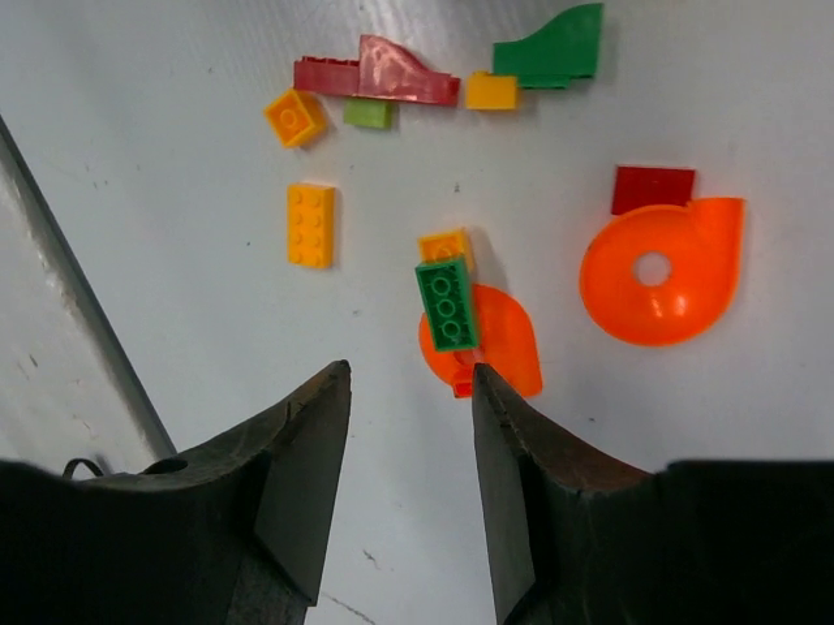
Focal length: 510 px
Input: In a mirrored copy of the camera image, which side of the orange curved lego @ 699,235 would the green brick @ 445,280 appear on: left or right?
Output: right
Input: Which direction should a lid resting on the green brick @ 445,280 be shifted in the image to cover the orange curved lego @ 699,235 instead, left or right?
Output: right
